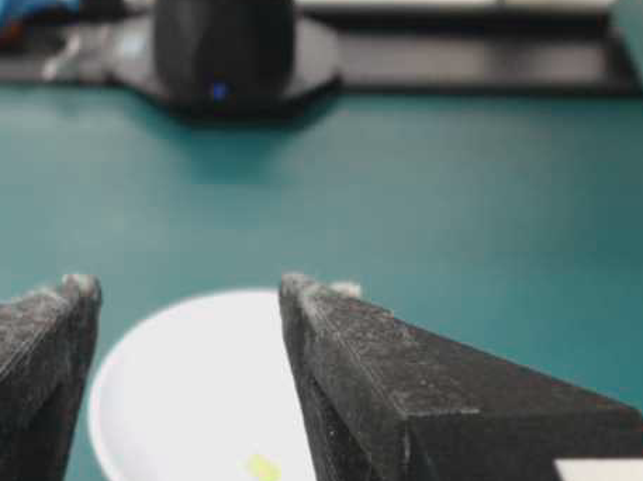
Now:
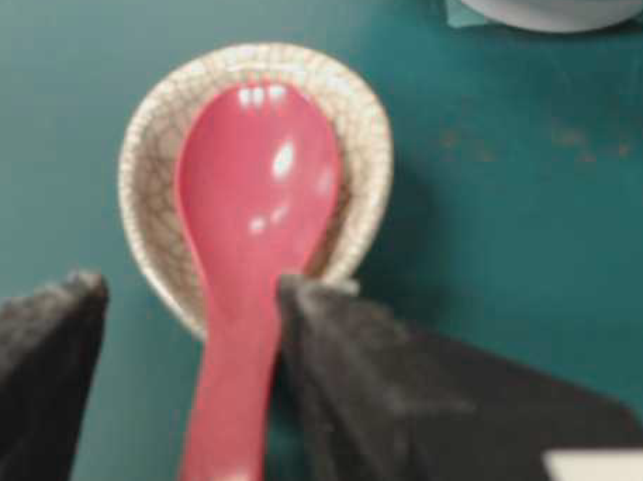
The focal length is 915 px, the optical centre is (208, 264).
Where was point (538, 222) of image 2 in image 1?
out of view
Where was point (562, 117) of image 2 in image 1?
out of view
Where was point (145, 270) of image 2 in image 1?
out of view
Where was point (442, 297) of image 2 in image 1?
out of view
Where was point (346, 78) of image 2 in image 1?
out of view
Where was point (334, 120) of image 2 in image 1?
out of view
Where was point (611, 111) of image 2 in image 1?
out of view
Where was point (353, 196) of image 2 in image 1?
out of view
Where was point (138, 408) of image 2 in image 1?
out of view
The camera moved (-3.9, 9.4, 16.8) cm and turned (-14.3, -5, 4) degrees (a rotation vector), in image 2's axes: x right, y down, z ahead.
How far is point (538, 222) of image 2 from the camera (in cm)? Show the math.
Match in image 1: out of view, so can't triangulate
Depth ≈ 22.3 cm
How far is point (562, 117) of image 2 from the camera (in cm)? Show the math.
Match in image 1: out of view, so can't triangulate
Depth ≈ 24.5 cm
